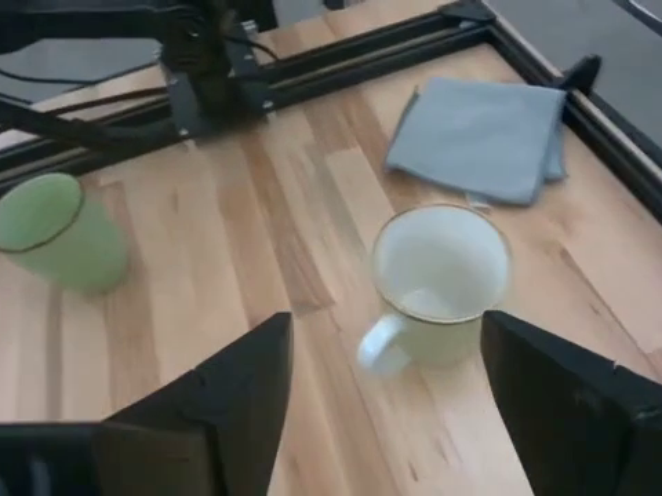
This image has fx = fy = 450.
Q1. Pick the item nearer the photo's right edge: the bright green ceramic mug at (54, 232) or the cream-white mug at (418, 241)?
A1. the cream-white mug

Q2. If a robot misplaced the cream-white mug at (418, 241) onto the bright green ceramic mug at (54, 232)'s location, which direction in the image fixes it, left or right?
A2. right

